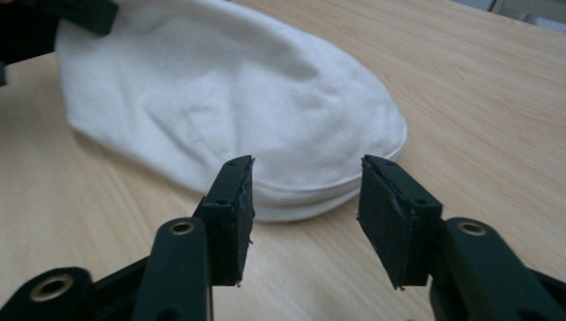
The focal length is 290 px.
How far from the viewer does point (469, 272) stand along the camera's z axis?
55 mm

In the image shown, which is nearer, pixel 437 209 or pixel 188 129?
pixel 437 209

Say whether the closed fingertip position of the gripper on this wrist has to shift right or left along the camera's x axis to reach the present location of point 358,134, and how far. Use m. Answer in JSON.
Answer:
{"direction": "right", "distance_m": 0.033}

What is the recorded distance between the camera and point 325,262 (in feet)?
0.51

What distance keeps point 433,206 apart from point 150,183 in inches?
6.74

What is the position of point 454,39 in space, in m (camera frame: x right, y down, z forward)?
(0.197, -0.139, 0.328)

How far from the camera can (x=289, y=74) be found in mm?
167

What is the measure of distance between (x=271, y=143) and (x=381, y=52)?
0.703 ft

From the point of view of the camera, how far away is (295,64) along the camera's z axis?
16.3 centimetres

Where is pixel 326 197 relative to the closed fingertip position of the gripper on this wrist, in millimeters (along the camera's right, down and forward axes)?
(16, 12, 48)

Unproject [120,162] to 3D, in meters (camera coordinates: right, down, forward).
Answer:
(-0.113, 0.001, 0.202)

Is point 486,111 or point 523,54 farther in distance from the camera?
point 523,54

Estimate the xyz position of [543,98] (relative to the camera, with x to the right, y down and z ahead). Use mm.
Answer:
(230, -55, 252)

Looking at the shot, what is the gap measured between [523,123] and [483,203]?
10.2 centimetres

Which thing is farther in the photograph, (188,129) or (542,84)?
(542,84)

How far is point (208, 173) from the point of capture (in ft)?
0.56

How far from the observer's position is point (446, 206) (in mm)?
178

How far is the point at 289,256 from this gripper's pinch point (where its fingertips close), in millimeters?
62

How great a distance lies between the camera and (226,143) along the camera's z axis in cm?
16.9

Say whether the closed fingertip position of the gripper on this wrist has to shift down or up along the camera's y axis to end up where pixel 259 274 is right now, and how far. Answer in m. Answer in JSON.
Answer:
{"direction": "down", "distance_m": 0.051}

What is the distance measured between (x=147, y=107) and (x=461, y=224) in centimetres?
18.9

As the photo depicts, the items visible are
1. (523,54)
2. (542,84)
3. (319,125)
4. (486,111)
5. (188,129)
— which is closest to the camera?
(319,125)

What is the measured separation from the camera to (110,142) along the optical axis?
7.56 inches

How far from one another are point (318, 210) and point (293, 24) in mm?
270

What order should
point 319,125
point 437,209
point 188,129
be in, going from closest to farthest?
point 437,209 < point 319,125 < point 188,129

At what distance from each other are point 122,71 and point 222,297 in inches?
6.51

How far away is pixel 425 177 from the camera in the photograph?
193mm
